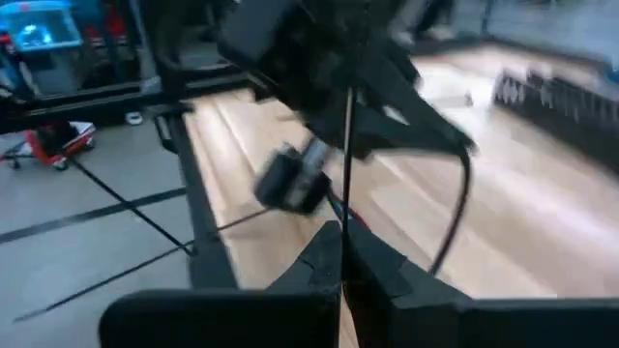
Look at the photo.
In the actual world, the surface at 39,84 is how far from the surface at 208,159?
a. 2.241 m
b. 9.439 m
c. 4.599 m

a

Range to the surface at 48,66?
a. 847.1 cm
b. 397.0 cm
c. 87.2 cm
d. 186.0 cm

d

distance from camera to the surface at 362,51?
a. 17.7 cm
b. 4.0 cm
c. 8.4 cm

a

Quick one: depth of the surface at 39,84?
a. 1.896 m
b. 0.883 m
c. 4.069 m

a

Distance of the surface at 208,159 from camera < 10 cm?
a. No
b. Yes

a

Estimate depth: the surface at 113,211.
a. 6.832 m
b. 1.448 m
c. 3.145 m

b

